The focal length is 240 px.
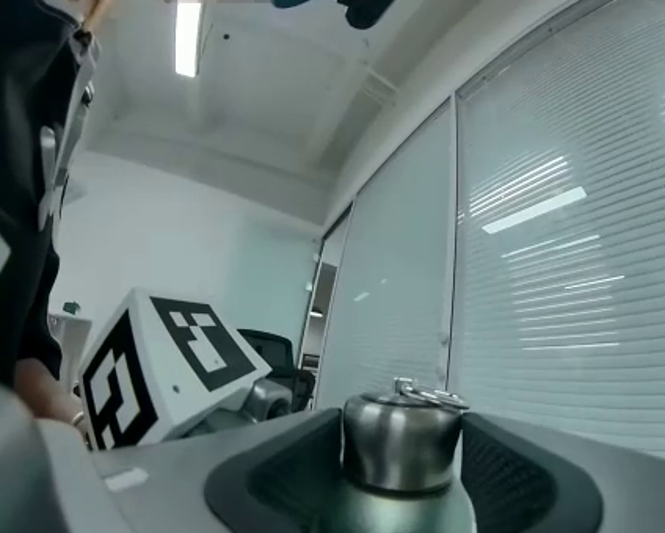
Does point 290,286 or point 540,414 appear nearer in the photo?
point 540,414

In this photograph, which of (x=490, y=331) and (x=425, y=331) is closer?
(x=490, y=331)

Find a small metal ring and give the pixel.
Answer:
[430, 397]

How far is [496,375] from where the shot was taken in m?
0.403

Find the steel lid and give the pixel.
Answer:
(402,444)

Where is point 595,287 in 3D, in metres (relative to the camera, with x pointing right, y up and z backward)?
(0.464, -0.022, -0.260)

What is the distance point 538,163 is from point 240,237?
2.553 m

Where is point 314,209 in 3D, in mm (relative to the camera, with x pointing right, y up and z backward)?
(-225, 684, -2916)

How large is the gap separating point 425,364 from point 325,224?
2.301m

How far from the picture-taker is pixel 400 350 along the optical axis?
0.759m

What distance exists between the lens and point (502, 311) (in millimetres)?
444

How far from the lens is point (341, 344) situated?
1.297m

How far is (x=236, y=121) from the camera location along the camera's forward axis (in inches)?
107.26

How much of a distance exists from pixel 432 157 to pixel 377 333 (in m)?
0.823

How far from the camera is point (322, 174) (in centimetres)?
310.2

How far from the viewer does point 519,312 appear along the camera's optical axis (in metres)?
0.400

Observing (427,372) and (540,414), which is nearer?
(540,414)

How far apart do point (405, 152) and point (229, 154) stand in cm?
228.6

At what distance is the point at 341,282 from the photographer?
160.9 centimetres
